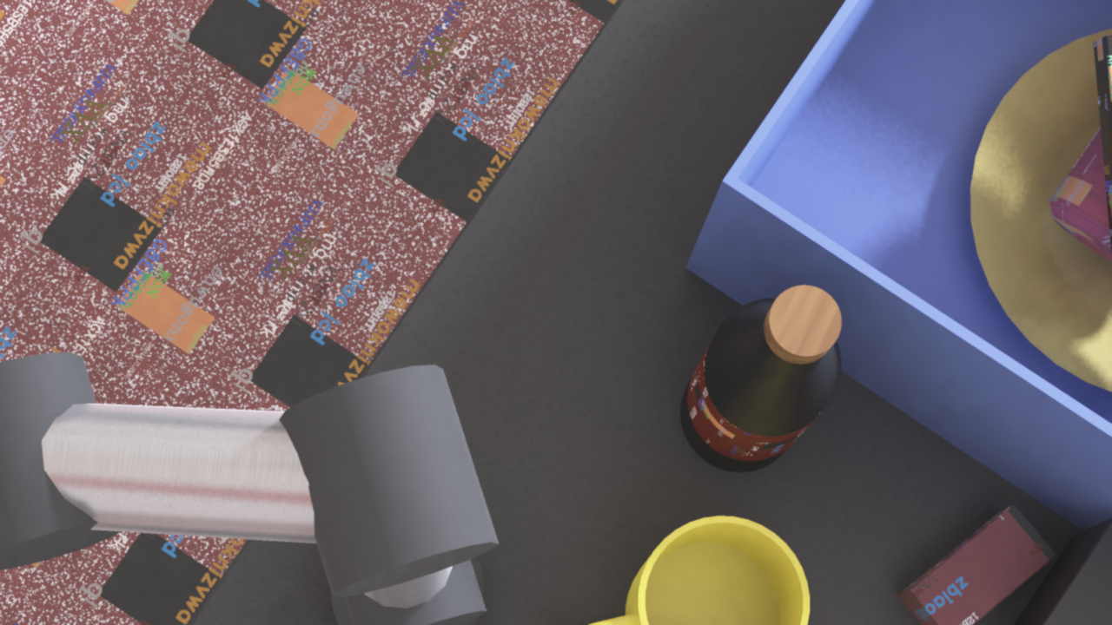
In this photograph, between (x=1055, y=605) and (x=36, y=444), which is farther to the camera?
(x=1055, y=605)

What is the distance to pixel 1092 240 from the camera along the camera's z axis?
46.89 inches

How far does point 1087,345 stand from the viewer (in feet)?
3.973

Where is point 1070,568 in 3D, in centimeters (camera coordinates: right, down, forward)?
(24.7, 12.3, 115.1)

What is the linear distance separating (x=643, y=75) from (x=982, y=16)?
0.598ft

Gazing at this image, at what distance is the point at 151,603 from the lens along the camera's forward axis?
6.914 ft

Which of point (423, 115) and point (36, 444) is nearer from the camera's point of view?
point (36, 444)

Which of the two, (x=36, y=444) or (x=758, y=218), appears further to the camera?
(x=758, y=218)

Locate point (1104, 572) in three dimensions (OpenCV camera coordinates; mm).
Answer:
(258, 122, 1127)

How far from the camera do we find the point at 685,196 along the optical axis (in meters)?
1.236

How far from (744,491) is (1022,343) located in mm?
163

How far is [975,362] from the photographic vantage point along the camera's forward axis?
1071 millimetres

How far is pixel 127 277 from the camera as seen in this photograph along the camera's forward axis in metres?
2.167

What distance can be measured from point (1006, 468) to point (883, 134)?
18.6 cm

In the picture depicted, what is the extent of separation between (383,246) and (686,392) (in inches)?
40.48

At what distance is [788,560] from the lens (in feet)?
3.673

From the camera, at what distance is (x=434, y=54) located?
2.224 metres
